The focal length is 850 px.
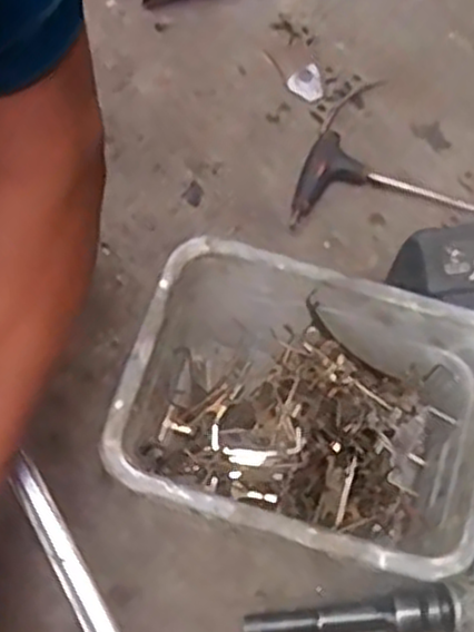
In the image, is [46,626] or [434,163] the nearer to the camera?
[46,626]

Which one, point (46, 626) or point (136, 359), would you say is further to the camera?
point (46, 626)

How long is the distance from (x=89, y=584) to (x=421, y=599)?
0.18 metres

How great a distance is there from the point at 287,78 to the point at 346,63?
4.7cm

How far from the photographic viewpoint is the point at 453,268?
503 millimetres

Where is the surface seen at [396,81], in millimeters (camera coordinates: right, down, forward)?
(118, -172, 667)

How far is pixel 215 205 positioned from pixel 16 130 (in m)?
0.31

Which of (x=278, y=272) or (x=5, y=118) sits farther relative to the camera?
(x=278, y=272)

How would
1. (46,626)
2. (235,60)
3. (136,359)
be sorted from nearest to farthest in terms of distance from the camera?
1. (136,359)
2. (46,626)
3. (235,60)

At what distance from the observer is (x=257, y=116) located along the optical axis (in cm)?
64.8

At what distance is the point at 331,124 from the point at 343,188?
2.49 inches

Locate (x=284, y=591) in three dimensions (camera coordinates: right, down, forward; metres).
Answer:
(0.028, 0.163, 0.488)

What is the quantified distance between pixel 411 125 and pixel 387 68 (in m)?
0.06

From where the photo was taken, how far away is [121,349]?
0.55 m

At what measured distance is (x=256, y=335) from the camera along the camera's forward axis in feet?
1.69

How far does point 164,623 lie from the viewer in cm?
46.6

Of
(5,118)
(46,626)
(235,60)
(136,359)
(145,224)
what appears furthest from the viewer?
(235,60)

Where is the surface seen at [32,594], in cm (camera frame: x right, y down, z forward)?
(-12.1, 16.4, 48.0)

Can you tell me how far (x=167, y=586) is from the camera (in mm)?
486

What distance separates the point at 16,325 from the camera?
1.088 ft

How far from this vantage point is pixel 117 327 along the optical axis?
556 millimetres

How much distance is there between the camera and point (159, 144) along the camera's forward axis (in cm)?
62.1

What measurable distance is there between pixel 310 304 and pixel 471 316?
85 millimetres
